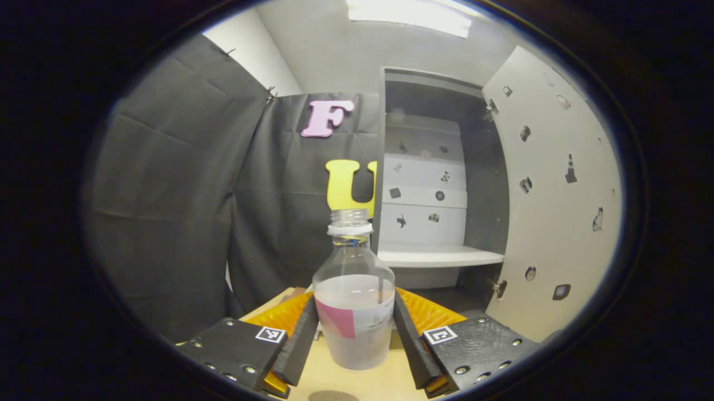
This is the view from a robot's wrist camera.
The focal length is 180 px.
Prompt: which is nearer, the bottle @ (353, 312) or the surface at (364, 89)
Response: bottle @ (353, 312)

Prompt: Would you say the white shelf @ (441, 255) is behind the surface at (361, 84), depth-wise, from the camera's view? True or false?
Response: False

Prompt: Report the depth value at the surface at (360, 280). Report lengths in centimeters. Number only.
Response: 10.4

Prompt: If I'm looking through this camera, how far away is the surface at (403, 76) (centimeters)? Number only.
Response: 42.8

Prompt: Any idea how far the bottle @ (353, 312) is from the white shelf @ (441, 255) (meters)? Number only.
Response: 0.408

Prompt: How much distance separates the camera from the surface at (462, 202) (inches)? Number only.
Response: 24.4

